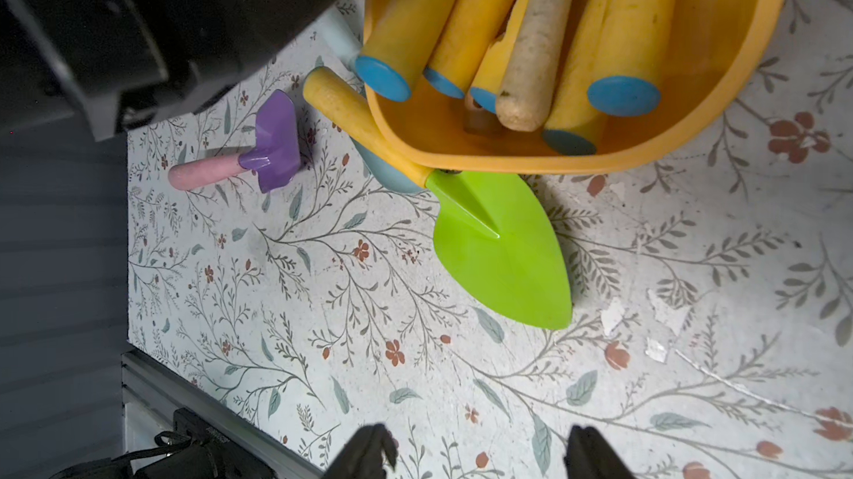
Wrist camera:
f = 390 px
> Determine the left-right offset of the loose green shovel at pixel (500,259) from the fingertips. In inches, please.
0.4 in to the right, more or less.
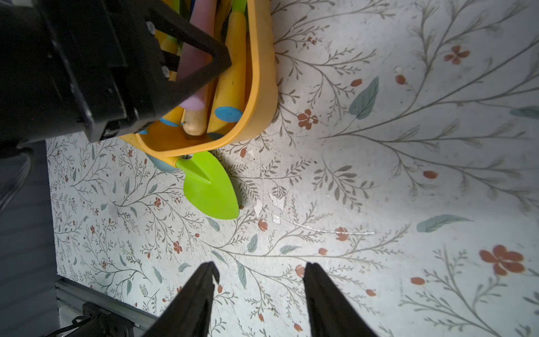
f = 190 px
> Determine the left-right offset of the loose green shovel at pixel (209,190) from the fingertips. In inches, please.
2.7 in to the left, more or less.
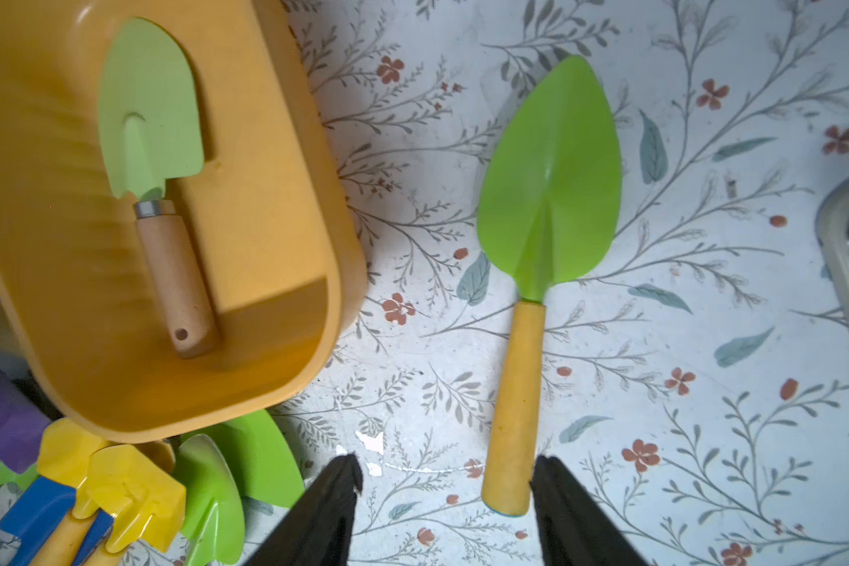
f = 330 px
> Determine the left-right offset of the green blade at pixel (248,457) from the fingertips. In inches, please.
5.4 in to the left, more or less.
